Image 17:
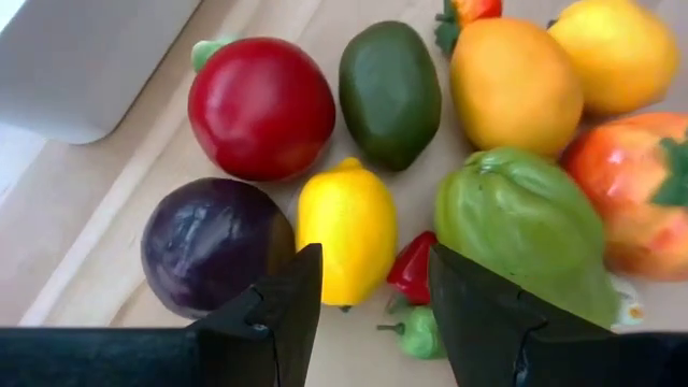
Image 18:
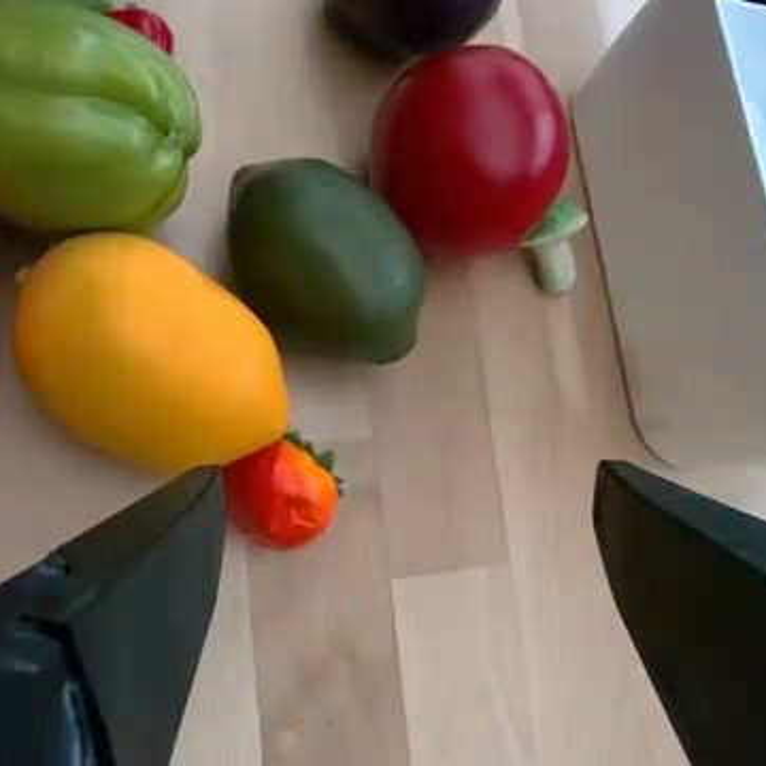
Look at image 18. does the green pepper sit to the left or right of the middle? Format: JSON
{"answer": "left"}
